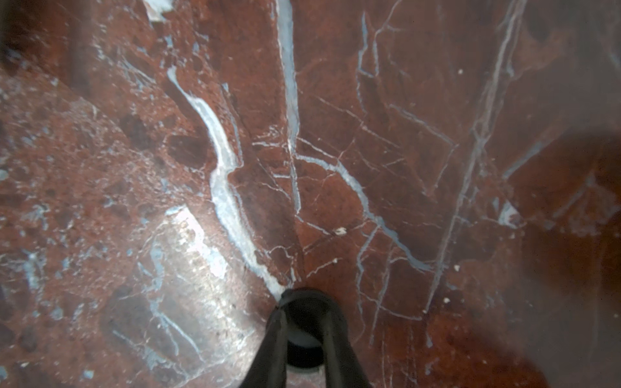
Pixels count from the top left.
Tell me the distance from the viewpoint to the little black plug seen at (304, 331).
4.0 inches.

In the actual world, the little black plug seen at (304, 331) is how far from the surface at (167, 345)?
2.5 inches.

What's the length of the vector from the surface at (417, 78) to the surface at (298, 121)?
2.2 inches.

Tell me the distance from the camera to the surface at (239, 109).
3.7 inches.

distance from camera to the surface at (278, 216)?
3.9 inches.

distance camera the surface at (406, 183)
3.9 inches.

